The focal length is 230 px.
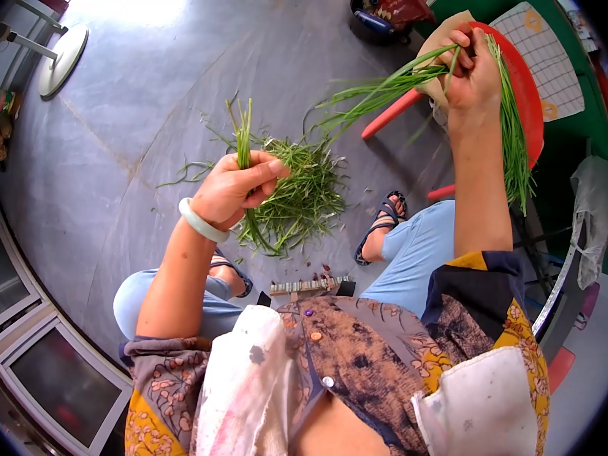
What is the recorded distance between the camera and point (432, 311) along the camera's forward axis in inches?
10.70

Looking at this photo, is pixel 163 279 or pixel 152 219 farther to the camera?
pixel 152 219

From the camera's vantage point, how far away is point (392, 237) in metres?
0.505

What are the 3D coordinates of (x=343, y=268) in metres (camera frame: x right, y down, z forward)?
(0.132, 0.134, 0.770)

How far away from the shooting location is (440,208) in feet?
1.132

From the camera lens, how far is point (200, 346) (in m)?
0.254

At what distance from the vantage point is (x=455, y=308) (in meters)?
0.232

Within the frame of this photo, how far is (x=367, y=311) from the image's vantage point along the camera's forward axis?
0.929ft

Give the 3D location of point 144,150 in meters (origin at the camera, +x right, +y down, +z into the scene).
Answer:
(-0.528, -0.257, 0.615)

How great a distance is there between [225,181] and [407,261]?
0.312m

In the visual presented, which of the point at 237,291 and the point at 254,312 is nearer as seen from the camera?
the point at 254,312

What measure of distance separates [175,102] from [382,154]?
704mm

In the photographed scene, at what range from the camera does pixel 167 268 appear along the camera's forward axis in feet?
0.807

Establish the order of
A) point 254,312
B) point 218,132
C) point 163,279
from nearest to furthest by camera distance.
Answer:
1. point 254,312
2. point 163,279
3. point 218,132

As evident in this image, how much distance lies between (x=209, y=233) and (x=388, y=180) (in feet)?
2.078

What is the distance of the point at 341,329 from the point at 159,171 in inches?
27.79

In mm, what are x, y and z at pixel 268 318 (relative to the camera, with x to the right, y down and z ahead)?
(-33, 87, 210)

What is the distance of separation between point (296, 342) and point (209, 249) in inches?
6.08

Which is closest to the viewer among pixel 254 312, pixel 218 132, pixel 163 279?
pixel 254 312

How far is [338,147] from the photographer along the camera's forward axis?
70.3 centimetres

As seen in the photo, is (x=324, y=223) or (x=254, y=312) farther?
(x=324, y=223)

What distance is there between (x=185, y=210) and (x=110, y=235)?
2.305ft

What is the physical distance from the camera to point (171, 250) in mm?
248
